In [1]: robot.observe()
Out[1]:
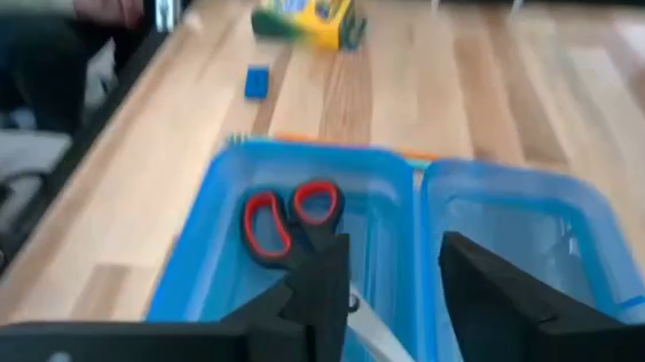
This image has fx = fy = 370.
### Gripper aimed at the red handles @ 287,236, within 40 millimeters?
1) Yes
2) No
2

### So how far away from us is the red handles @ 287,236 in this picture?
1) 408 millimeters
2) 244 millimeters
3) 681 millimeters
2

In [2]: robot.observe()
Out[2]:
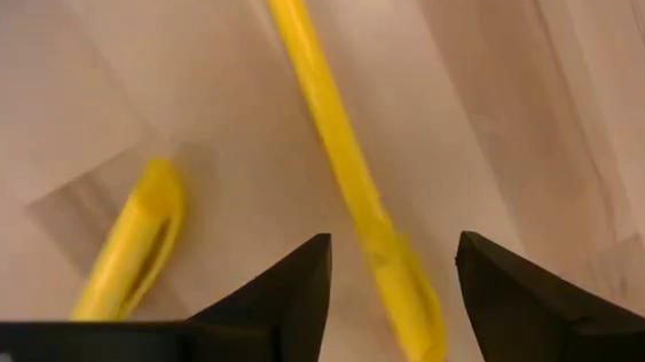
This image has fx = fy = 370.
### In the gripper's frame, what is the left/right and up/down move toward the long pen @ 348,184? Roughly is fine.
15 millimeters to the left / 16 millimeters up.

